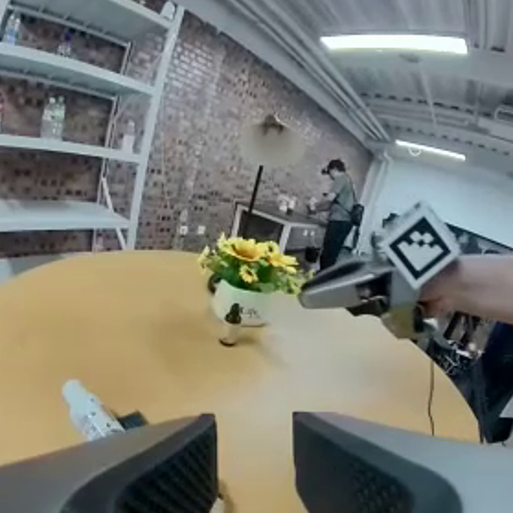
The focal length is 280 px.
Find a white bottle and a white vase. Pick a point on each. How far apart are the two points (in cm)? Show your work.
White bottle: pixel (92, 421), depth ≈ 24.4 cm
White vase: pixel (252, 304), depth ≈ 56.6 cm
Difference in the image plane ≈ 19.1 cm
Depth difference = 56.6 - 24.4 = 32.2 cm
Straight-line distance = √(difference in the image plane² + depth difference²) = √(19.1² + 32.2²) = 37.4 cm
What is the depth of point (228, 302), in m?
0.565
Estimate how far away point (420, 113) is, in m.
3.614
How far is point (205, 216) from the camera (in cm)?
303.2
